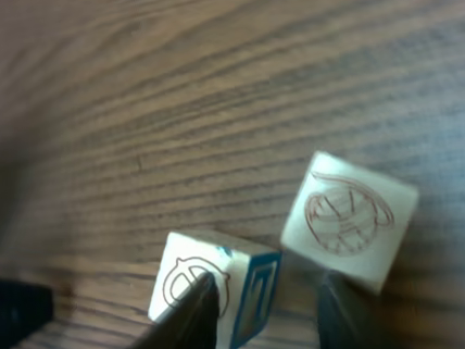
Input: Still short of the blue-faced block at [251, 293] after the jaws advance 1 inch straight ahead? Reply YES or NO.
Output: NO
